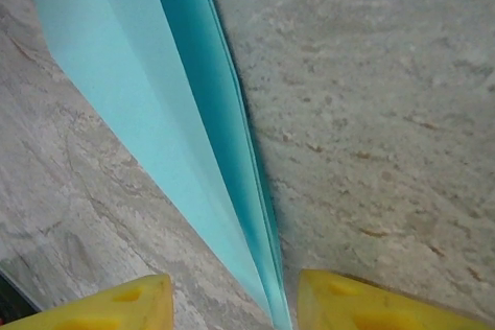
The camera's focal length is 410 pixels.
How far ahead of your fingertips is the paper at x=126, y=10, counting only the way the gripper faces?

5.4 centimetres.

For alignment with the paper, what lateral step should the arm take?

3.1 centimetres left.

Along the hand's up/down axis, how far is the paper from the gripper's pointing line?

5.5 centimetres up.

